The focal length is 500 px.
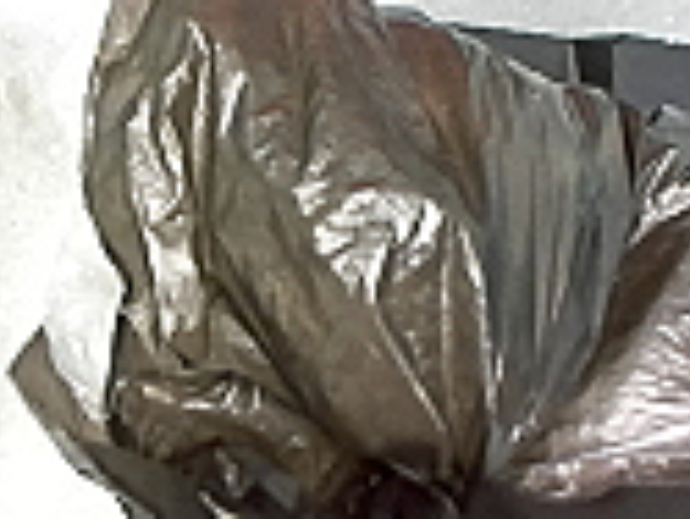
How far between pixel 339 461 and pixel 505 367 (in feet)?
0.167

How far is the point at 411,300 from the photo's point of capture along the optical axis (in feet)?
0.401

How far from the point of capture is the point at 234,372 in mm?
144

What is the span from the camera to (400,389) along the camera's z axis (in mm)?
124

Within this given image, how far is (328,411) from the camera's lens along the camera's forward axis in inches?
5.19

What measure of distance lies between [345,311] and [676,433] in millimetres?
88

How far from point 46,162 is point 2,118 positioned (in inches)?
2.81

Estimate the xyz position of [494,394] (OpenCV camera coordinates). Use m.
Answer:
(0.035, 0.032, 0.120)

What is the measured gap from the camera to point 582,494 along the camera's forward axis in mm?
125

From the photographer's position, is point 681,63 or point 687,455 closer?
point 687,455

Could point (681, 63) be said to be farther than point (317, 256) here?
Yes

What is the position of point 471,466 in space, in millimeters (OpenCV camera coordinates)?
(31, 50, 122)

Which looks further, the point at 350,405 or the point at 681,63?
the point at 681,63

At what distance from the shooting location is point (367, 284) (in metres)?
0.125

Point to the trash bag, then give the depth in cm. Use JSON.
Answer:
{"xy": [328, 251], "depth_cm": 12.8}

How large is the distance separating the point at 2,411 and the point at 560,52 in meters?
0.821

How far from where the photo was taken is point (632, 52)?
530 mm

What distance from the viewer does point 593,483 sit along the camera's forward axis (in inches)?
4.95
